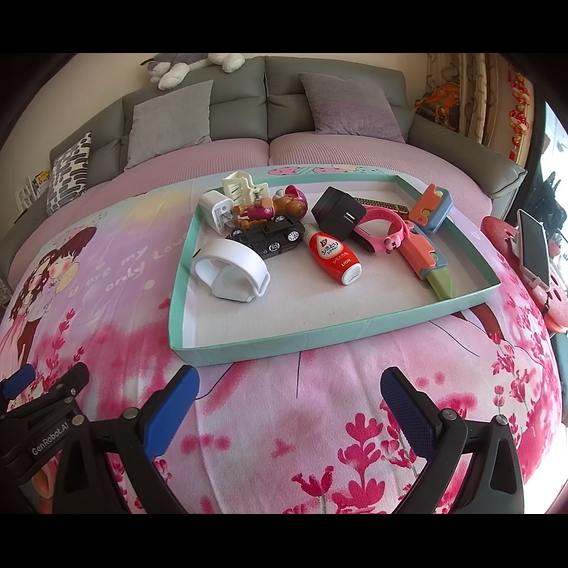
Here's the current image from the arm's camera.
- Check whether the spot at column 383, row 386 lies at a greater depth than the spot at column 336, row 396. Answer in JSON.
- {"estimate": false}
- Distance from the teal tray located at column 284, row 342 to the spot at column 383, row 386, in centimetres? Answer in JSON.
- {"estimate_cm": 6.4}
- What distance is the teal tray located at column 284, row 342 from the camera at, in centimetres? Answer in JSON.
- {"estimate_cm": 13.3}
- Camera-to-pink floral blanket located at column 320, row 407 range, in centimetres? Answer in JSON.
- {"estimate_cm": 12.5}
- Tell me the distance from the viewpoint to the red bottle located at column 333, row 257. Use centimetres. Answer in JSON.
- {"estimate_cm": 17.5}
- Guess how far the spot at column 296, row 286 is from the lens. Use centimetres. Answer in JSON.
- {"estimate_cm": 18.3}
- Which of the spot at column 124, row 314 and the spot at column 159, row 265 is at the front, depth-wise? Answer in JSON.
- {"estimate": "spot at column 124, row 314"}
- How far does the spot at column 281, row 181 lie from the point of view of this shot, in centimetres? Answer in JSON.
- {"estimate_cm": 26.5}
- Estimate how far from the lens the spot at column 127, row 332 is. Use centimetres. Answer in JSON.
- {"estimate_cm": 16.1}
